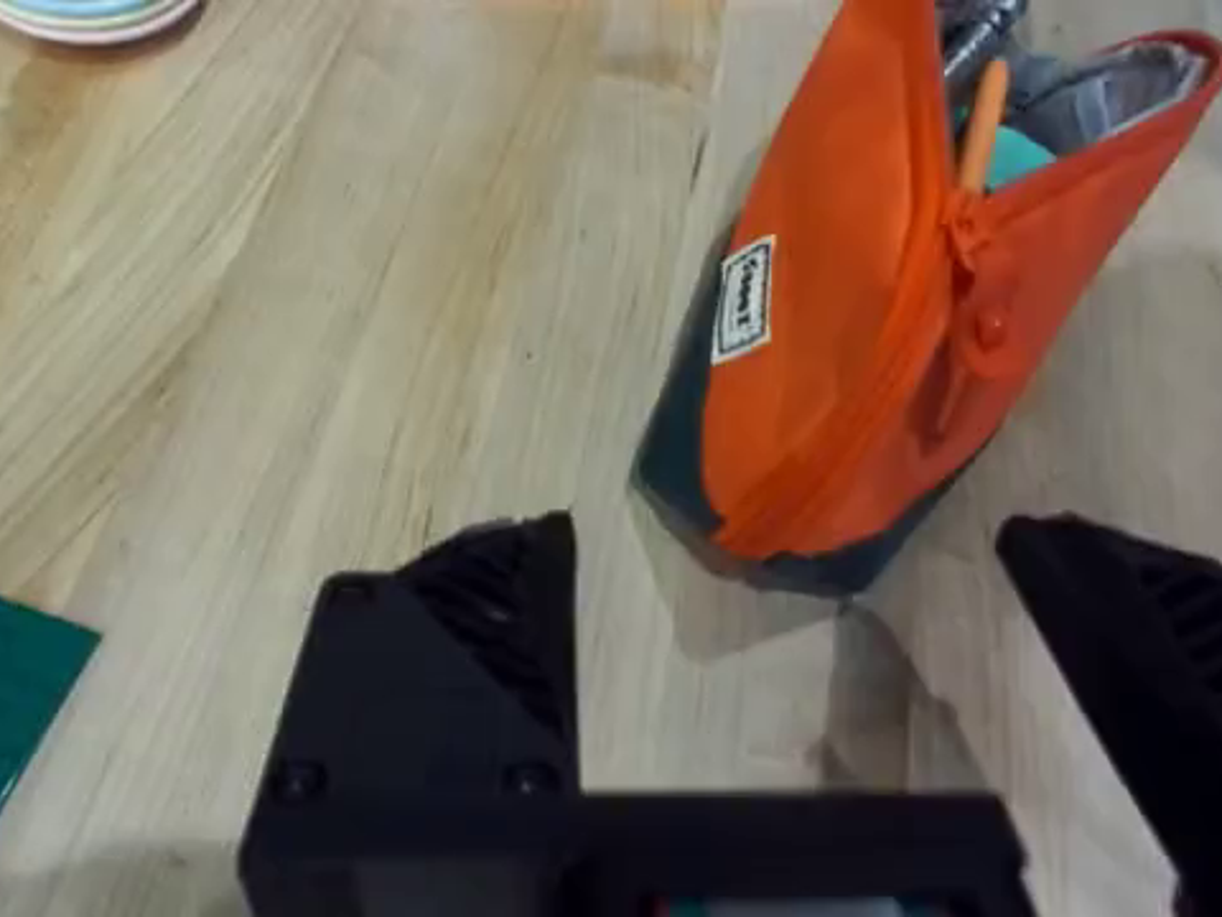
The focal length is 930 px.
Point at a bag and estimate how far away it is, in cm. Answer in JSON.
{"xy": [902, 281], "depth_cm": 21.4}
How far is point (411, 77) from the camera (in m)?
0.337
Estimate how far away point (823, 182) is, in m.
0.252
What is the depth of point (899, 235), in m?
0.220
